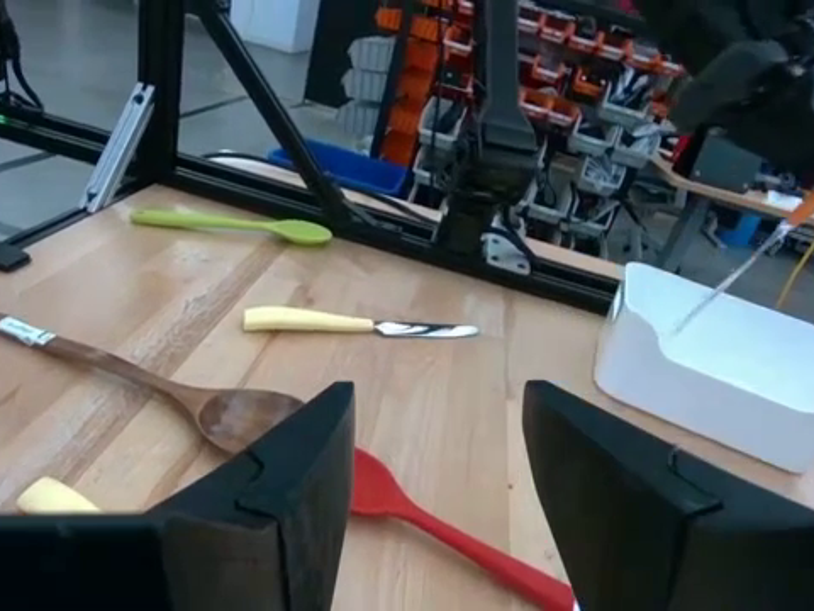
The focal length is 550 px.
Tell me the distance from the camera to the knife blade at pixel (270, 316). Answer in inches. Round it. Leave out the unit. 17
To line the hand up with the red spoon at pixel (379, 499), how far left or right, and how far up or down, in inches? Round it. left: 1, down: 6
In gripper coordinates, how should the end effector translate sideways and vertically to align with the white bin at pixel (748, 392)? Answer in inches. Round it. right: 10, down: 6
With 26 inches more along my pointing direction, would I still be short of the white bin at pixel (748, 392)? Nope
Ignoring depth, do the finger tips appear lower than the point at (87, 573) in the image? Nope
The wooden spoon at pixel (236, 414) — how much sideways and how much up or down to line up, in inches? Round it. left: 4, down: 5
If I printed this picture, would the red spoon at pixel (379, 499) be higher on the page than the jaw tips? Nope
